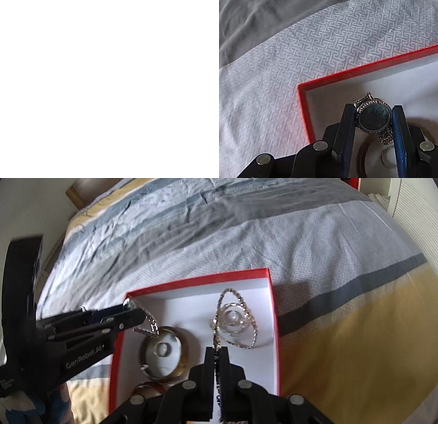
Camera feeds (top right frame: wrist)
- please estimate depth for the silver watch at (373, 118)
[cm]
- 11.5 centimeters
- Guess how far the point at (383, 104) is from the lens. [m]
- 0.115 meters
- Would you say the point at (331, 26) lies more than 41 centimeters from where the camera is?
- no
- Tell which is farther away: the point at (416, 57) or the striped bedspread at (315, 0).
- the striped bedspread at (315, 0)
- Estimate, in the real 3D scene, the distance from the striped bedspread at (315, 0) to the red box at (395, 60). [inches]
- 5.6 inches
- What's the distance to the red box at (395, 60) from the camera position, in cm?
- 14.5 centimeters
